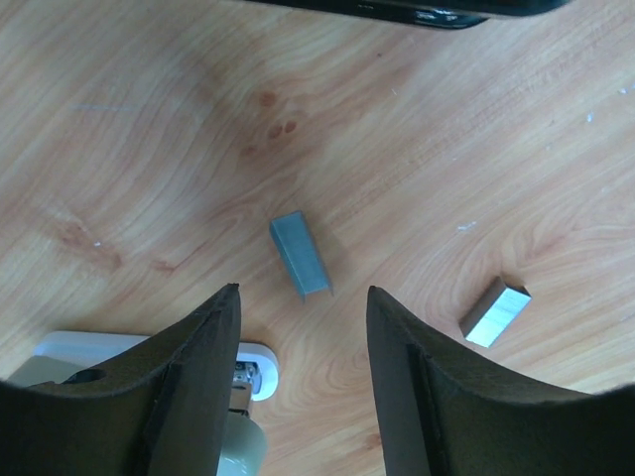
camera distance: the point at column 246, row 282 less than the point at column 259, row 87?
no

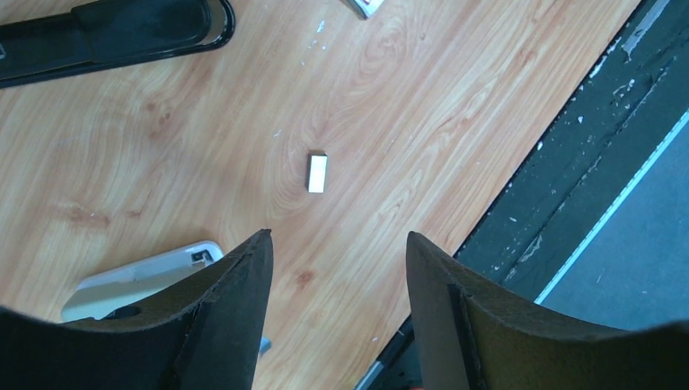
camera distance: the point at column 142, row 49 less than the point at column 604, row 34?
yes

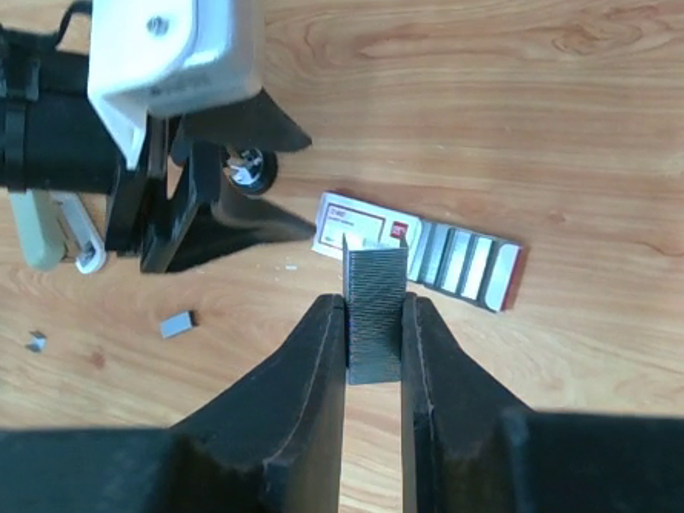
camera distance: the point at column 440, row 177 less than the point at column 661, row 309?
no

